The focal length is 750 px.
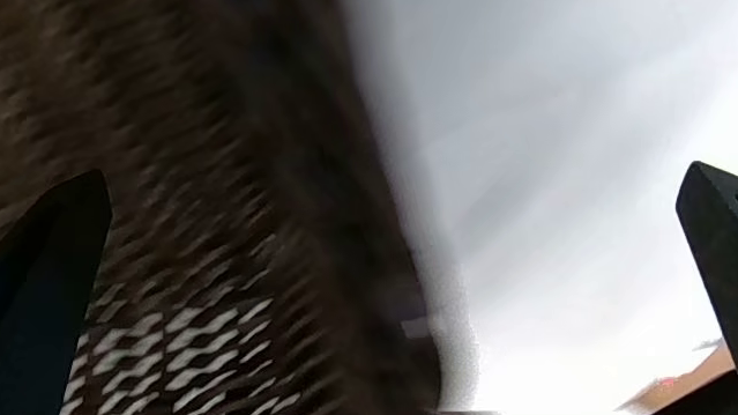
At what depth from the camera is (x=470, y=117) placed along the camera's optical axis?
0.780 feet

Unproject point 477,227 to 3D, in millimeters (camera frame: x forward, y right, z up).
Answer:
(260, 37, -7)

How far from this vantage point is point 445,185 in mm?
250

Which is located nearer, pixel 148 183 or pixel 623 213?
pixel 148 183

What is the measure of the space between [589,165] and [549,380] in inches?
3.83

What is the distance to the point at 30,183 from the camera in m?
0.218

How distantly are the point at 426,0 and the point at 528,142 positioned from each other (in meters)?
0.059

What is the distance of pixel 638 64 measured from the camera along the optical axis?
0.233m

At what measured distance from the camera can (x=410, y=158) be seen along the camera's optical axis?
24.3 centimetres

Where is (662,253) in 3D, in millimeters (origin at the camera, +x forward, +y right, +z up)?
(272, 104, -17)

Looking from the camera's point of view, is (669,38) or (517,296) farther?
(517,296)

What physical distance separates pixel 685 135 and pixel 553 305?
3.02 inches

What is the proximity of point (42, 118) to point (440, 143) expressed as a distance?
0.398 ft

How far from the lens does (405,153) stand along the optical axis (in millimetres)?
242

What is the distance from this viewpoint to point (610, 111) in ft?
0.789

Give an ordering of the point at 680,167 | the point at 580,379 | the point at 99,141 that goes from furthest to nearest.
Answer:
the point at 580,379
the point at 680,167
the point at 99,141

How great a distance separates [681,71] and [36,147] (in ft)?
0.644

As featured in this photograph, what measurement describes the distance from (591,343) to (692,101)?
0.101 meters

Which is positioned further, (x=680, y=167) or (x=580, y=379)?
(x=580, y=379)

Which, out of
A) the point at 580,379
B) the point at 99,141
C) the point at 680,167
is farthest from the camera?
the point at 580,379

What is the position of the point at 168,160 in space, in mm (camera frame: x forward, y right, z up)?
(221, -61, 14)

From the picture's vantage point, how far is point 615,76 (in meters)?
0.234

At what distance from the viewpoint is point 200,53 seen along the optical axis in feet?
0.674
